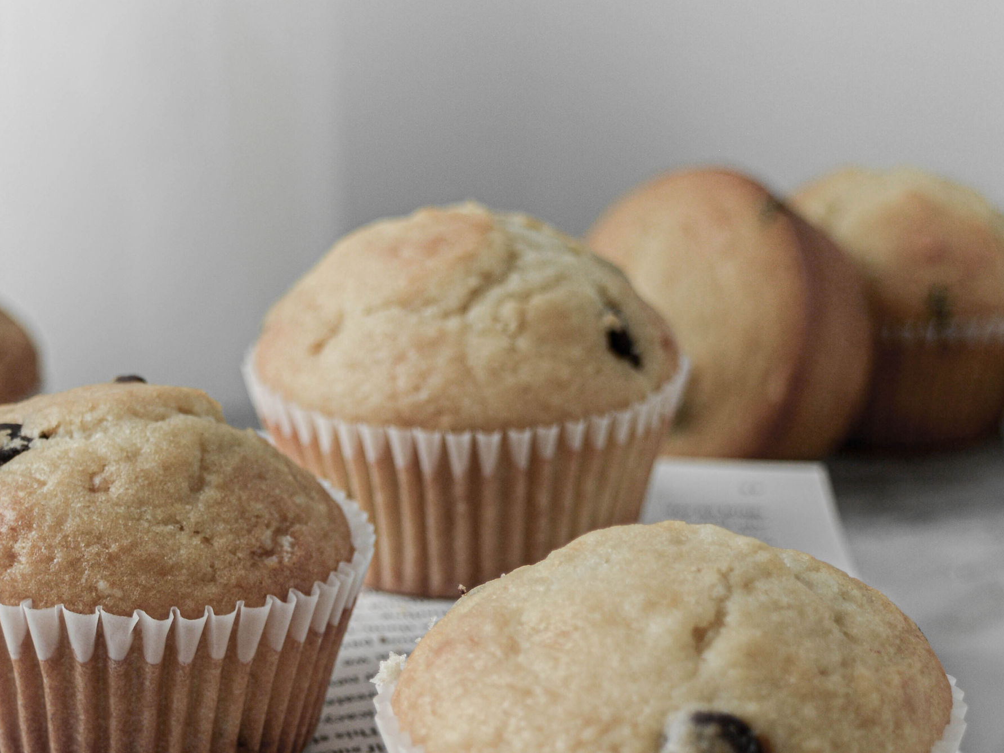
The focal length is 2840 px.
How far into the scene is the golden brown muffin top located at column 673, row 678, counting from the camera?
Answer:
It's 35 centimeters away.
